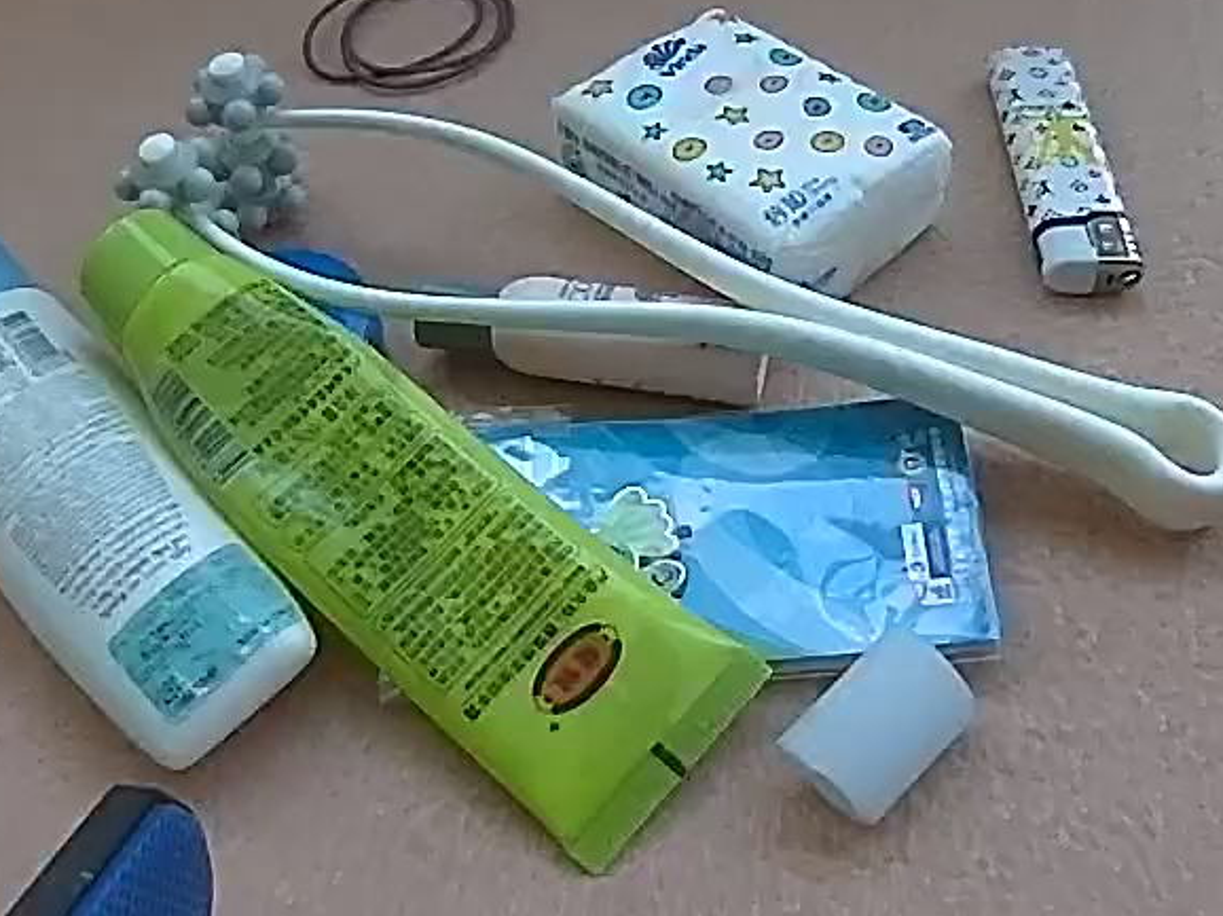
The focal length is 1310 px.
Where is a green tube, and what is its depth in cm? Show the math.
Location: (496, 612)
Endpoints: (309, 605), (458, 426)
Size in pixels = √((458 - 309)² + (605 - 426)²) = 233 px
True size ≈ 4.2 cm
Distance from the camera = focal length × true size / size in pixels = 1310 × 4.2 / 233 = 23.6 cm
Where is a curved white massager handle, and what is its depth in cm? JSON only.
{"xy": [1154, 449], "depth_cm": 24.4}
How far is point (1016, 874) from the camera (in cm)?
20.2
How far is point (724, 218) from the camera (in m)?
0.265
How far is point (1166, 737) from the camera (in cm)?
21.7
